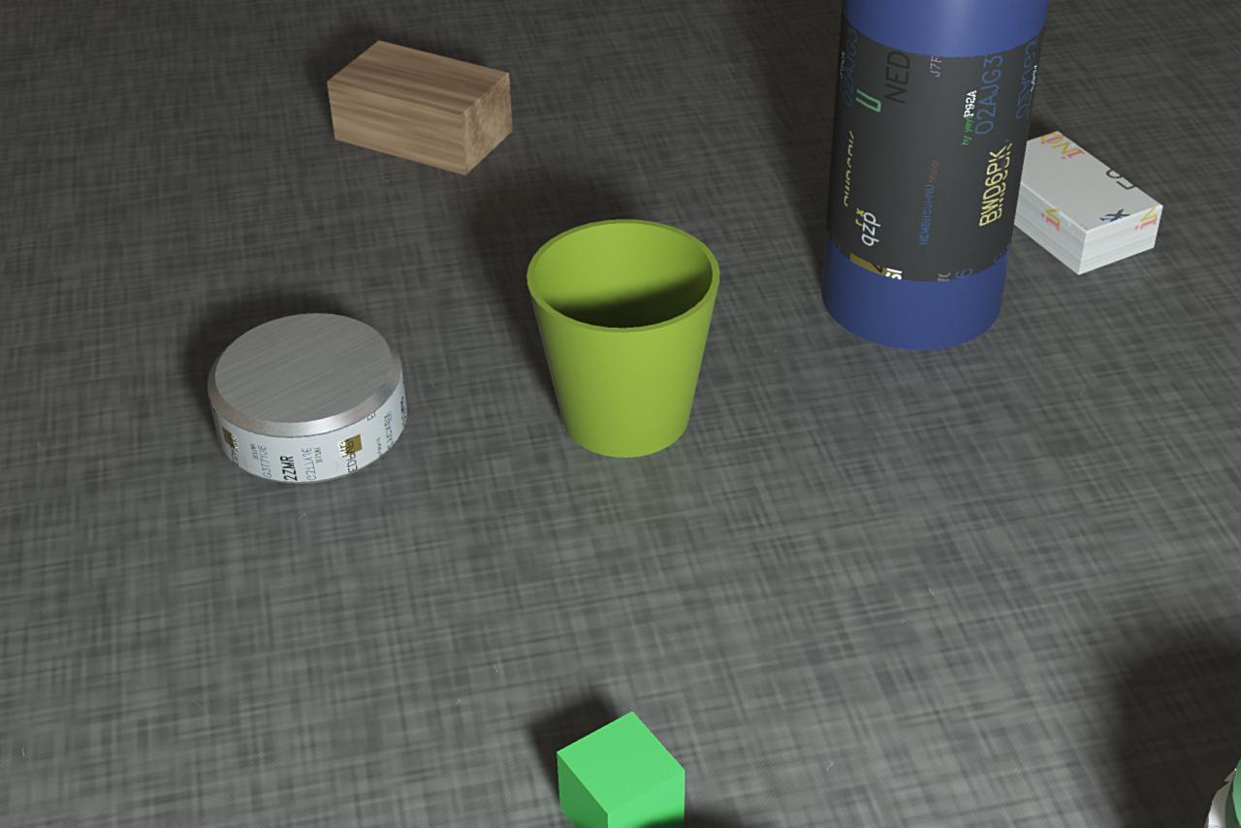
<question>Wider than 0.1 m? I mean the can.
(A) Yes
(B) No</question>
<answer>B</answer>
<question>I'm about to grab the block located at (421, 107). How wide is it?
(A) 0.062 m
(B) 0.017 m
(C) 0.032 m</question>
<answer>A</answer>
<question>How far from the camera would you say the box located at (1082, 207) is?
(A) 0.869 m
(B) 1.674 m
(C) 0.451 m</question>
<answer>A</answer>
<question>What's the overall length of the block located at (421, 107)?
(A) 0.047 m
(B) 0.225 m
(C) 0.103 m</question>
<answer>C</answer>
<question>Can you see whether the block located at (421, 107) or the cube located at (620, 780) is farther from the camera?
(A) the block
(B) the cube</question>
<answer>A</answer>
